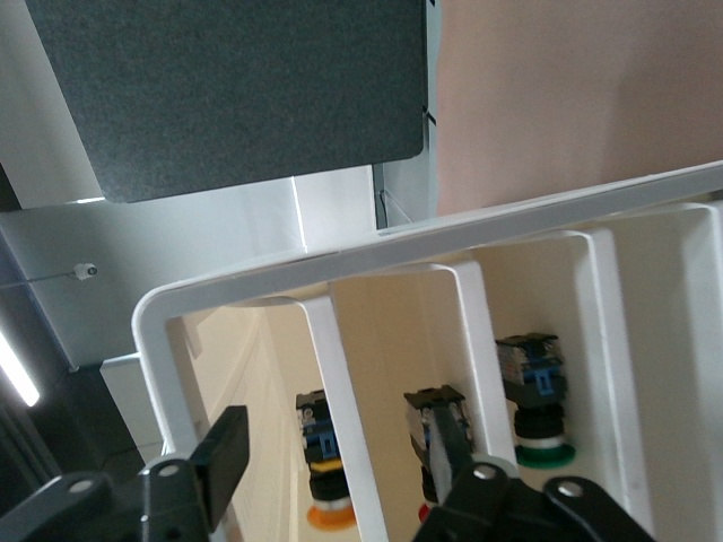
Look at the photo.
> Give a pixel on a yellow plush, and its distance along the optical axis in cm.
Not in view.
> At which pixel can you see a button, and how far away, in cm?
<324, 480>, 25.5 cm
